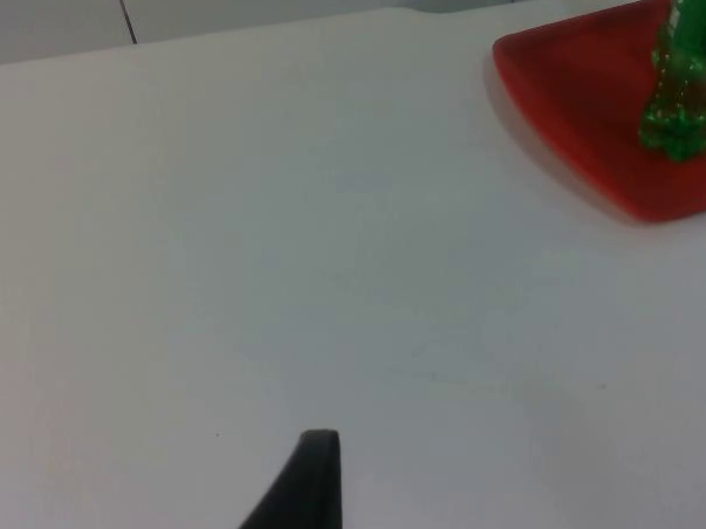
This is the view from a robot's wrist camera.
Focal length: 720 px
Out of the spot at <315, 64> and the spot at <228, 433>, which one is the farther away?
Answer: The spot at <315, 64>
How far does the spot at <125, 275> lie from the point of view of this shot (centimetres)?
Answer: 52.1 centimetres
Please report the distance between the lens and the spot at <11, 398>. Use centimetres.
Answer: 45.6 centimetres
how far away is the spot at <319, 392> from the camera in this shot
Use centimetres.
Answer: 44.7 centimetres
So how far away from us is the spot at <689, 479> in this picture (centimetres)?
Answer: 39.8 centimetres
How far back from the lens is the spot at <295, 238> (centimetres)?
Answer: 53.7 centimetres
